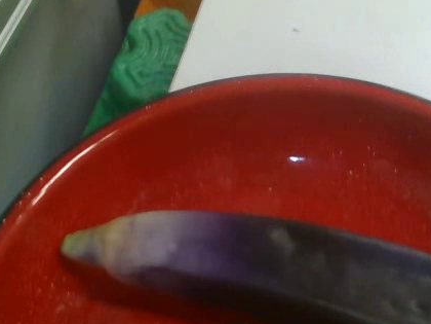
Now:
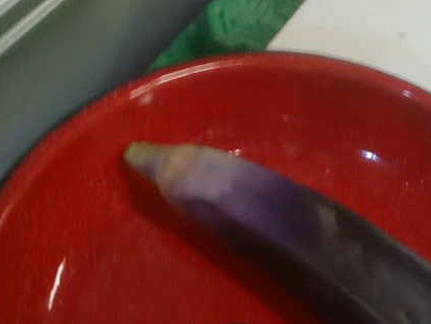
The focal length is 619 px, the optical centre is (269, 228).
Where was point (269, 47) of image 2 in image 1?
[171, 89]
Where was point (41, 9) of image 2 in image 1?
out of view
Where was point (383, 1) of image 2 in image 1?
[265, 6]
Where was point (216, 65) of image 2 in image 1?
[119, 128]
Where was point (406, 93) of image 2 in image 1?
[316, 87]
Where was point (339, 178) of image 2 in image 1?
[283, 192]
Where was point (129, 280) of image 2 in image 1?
out of view
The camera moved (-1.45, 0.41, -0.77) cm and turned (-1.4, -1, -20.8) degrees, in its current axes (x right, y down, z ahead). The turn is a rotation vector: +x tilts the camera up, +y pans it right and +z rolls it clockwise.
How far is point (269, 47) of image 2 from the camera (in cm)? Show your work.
Match in image 1: (171, 89)
Lens distortion: small
Without the rotation = (171, 89) rotated by (1.4, 1, 20.8) degrees = (240, 50)
Disparity in x = 240 - 269 = -29 px
Pixels from centre = 240 - 269 = -29 px
Depth = (focal length * move right - pixels from centre * move ahead) / disparity = (619 * (-1.45) - (-29) * (-0.77)) / (-29) = (-897.55 - 22.33) / (-29) = -919.88 / (-29) = 31.7 cm
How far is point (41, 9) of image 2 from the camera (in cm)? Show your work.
Match in image 1: out of view, so can't triangulate
Depth: about 38.6 cm
